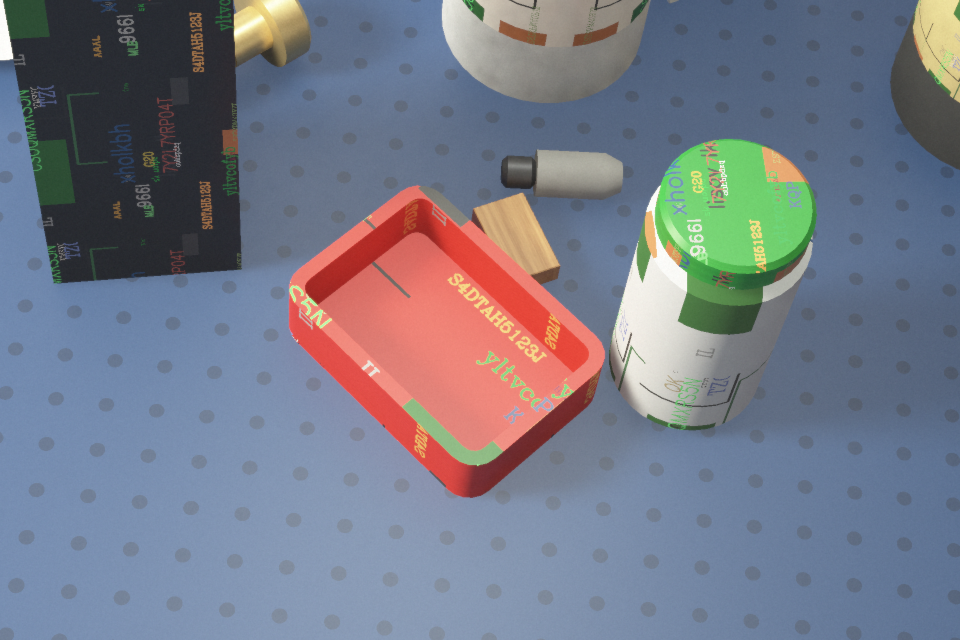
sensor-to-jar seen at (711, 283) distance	75.9 cm
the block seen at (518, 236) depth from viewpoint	88.1 cm
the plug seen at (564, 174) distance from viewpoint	89.0 cm
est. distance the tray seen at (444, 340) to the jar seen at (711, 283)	14.3 cm
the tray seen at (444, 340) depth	86.4 cm
